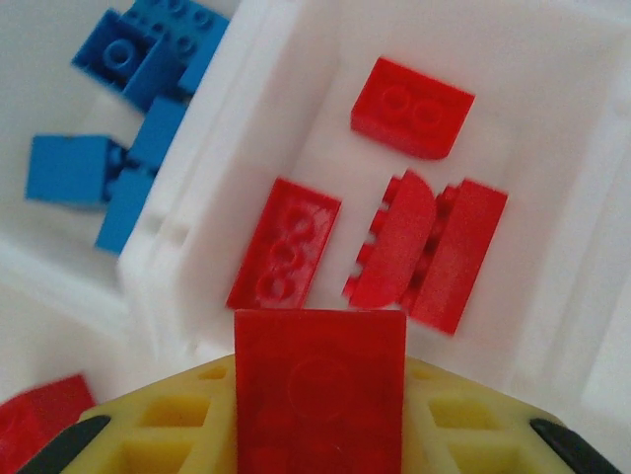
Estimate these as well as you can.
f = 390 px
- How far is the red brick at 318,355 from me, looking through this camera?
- Roughly 6.8cm
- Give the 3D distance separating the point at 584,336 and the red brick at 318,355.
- Roughly 8.4cm
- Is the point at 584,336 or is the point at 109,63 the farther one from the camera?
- The point at 109,63
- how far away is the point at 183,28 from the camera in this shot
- Roughly 18.9cm
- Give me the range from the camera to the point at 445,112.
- Roughly 17.3cm
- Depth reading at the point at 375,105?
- Roughly 17.6cm
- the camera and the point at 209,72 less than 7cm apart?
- No
